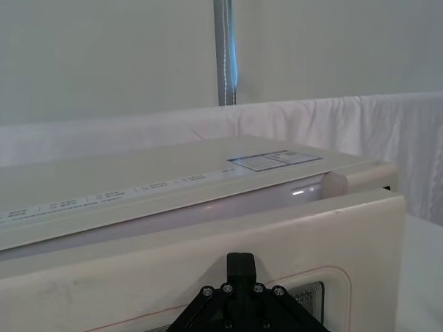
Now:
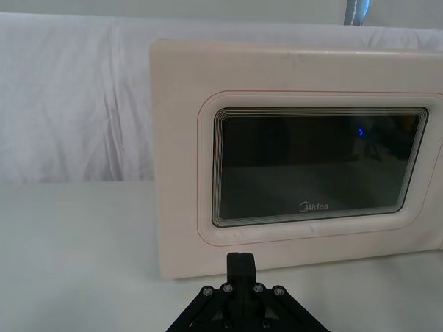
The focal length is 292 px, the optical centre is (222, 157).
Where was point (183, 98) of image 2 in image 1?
out of view
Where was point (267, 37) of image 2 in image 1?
[126, 132]
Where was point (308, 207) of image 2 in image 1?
out of view
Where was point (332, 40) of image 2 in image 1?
[200, 124]
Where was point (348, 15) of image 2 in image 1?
[221, 86]
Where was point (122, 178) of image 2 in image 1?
out of view
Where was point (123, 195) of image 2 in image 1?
out of view
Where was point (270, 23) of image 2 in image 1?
[127, 117]
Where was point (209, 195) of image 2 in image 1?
out of view
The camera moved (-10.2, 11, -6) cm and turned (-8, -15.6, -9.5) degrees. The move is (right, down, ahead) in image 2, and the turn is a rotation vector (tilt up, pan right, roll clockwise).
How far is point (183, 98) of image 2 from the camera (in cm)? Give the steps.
Same point in image 1: out of view, so can't triangulate
Depth by eye: about 23.7 cm
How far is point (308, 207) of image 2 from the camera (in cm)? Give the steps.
Same point in image 1: out of view, so can't triangulate
Depth by eye: about 31.5 cm
